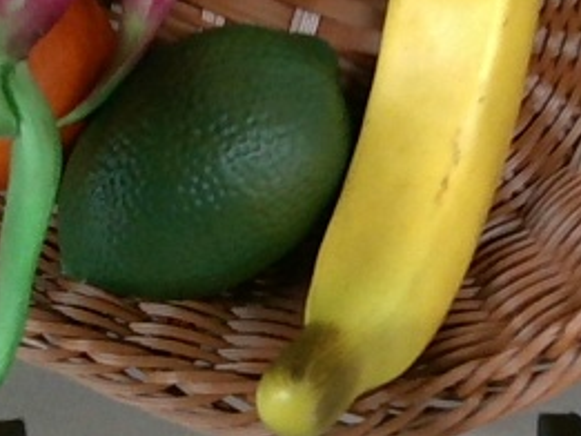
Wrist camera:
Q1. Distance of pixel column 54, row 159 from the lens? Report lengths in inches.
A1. Roughly 7.4 in.

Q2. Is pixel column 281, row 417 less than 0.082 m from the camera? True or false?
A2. false

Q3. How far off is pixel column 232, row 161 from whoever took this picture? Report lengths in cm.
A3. 20.6 cm.

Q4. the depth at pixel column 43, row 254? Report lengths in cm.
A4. Maybe 25.9 cm.

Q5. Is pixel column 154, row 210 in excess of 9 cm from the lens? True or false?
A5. true

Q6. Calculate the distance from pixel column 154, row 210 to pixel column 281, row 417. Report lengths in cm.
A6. It comes to 6.2 cm.

